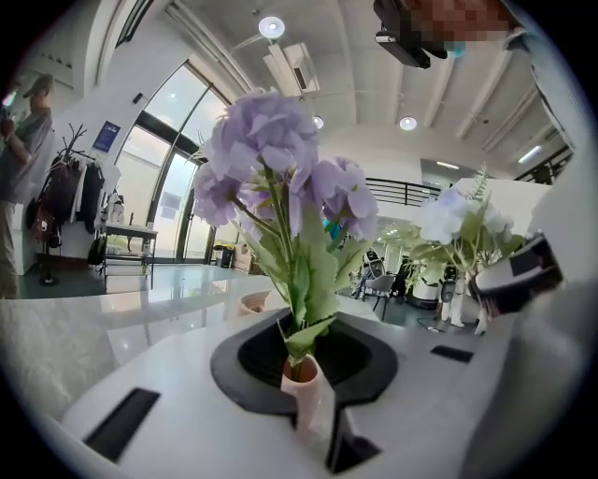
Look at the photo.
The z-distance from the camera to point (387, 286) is 91.8 in.
